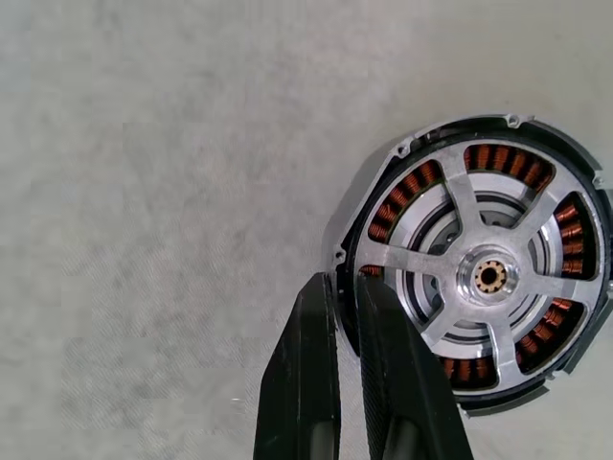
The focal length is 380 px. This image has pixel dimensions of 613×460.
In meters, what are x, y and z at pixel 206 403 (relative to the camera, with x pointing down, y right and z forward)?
(0.059, -0.031, 0.122)

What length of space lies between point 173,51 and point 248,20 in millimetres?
33

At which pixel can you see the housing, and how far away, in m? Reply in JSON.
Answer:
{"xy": [573, 357], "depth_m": 0.105}

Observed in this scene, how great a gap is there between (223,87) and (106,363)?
0.349 ft

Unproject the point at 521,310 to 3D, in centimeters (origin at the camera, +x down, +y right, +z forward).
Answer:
(2.3, 6.0, 10.2)

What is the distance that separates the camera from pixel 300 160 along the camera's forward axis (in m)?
0.143

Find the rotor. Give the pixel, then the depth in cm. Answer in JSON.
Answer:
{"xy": [489, 278], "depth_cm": 9.8}

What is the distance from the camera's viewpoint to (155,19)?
14.5cm

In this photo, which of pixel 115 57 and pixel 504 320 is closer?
pixel 504 320

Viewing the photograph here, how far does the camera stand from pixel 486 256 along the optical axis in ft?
0.313

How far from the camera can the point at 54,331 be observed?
11.9 centimetres

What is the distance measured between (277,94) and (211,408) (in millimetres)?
116

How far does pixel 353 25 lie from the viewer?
157mm

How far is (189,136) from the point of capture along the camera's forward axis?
13.8 cm

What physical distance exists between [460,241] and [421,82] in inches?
3.49

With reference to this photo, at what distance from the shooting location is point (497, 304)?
0.317 feet

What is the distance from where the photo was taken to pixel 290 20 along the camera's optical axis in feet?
0.503

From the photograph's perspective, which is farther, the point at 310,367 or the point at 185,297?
the point at 185,297
